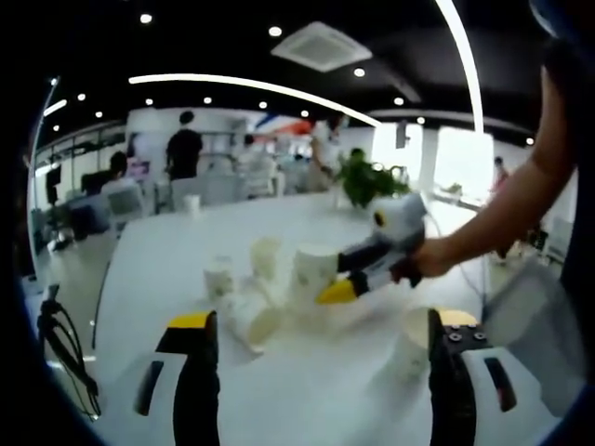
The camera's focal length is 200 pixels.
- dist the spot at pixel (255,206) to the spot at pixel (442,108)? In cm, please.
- 456.2 centimeters
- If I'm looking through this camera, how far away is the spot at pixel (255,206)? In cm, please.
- 100.4 centimeters
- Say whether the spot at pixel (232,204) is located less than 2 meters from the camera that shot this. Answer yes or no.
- Yes
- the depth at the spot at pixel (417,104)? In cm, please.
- 355.7 centimeters
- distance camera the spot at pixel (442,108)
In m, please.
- 3.145 meters
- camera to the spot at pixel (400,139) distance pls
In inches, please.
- 78.2 inches
